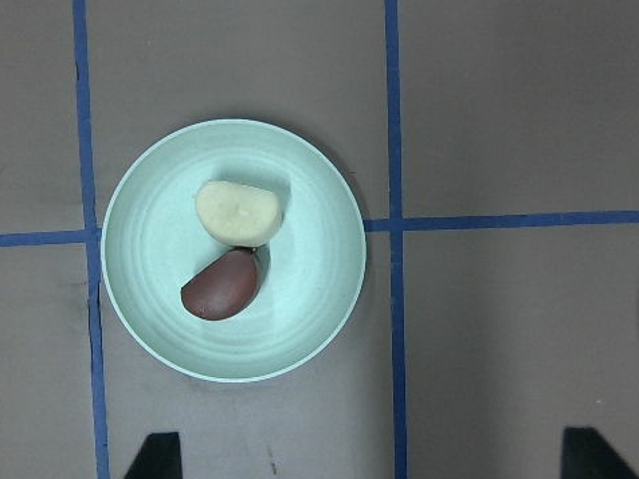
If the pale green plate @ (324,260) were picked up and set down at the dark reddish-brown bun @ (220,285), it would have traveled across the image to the left.
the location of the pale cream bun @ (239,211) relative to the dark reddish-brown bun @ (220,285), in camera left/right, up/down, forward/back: 1.4 centimeters to the right, 5.4 centimeters up and 0.3 centimeters back
